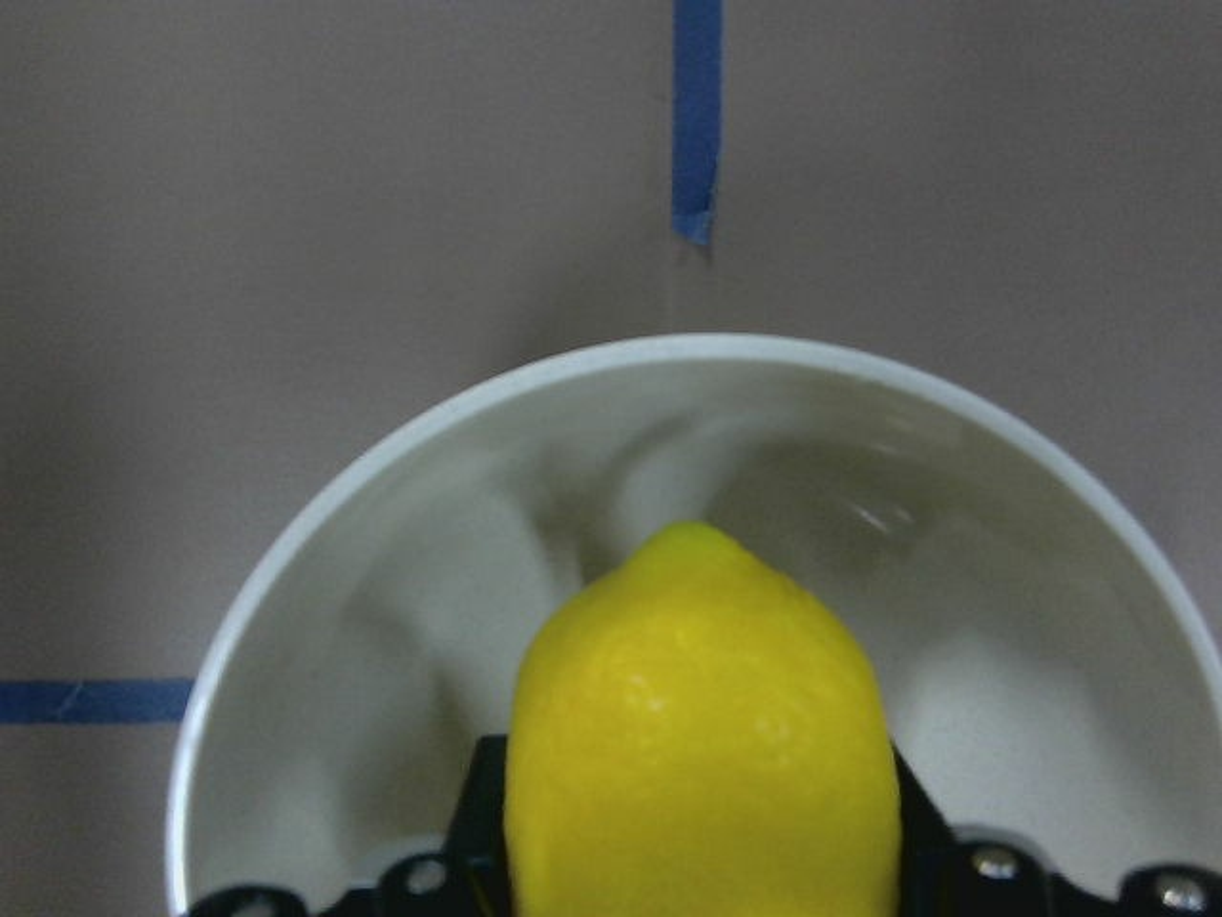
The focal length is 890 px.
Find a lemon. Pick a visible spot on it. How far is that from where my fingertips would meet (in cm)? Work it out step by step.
Where the fingertips would meet: at (680, 780), depth ~ 16.0 cm
Lemon: at (701, 765), depth ~ 11.8 cm
Forward = object depth - fingertip depth = 11.8 - 16.0 = -4.2 cm
Right of the fingertips ~ 0.0 cm
Down from the fingertips ~ -1.7 cm
Total distance = sqrt(forward**2 + right**2 + down**2) = sqrt((-4.2)**2 + 0.0**2 + (-1.7)**2) = 4.5 cm
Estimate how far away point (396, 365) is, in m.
0.186
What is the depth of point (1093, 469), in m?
0.186
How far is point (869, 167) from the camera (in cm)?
17.9
